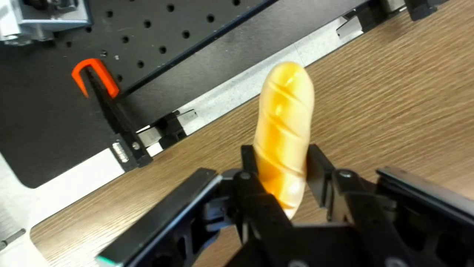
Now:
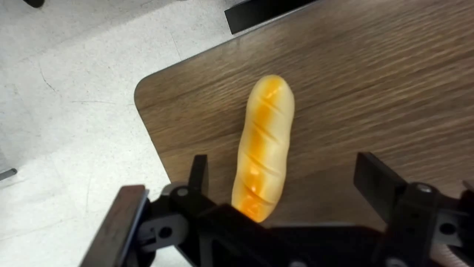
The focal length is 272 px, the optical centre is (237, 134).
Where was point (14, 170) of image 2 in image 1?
[22, 230]
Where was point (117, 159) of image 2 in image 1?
hidden
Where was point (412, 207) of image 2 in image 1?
on the gripper
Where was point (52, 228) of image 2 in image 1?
out of view
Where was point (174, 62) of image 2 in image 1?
hidden
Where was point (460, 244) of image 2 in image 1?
on the gripper
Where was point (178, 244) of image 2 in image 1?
on the gripper
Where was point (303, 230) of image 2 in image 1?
on the gripper
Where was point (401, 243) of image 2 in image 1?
on the gripper
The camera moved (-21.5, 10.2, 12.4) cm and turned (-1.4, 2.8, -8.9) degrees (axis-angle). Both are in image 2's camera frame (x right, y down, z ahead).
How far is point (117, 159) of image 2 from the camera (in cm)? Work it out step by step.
Same point in image 1: hidden, so can't triangulate
Depth: about 101.8 cm
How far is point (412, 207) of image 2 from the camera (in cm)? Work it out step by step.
Same point in image 1: it moves with the camera, so can't triangulate
Depth: about 9.7 cm
